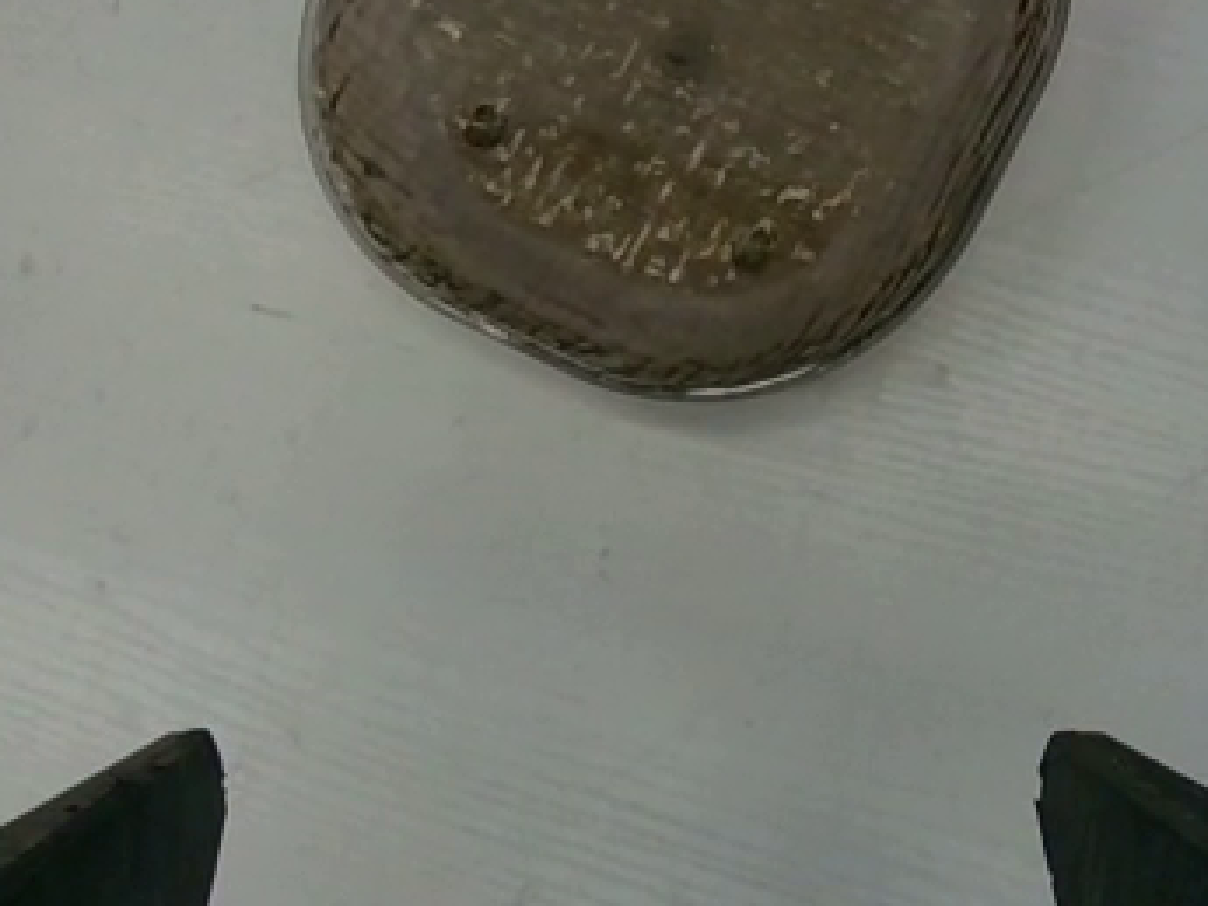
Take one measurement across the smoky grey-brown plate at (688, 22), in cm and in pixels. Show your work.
Real span ≈ 14.9 cm
Edges: (306, 52), (1055, 52)
Span in the image = 1055 - 306 = 749 px
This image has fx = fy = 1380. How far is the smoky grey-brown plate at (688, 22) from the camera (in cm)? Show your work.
Distance = focal length * real span / span in the image = 1380 * 14.9 / 749 = 27.5 cm
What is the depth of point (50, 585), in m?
0.327
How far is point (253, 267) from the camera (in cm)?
31.7
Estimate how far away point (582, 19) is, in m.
0.282
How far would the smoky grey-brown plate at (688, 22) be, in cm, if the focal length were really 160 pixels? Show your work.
Distance = focal length * real span / span in the image = 160 * 14.9 / 749 = 3.2 cm
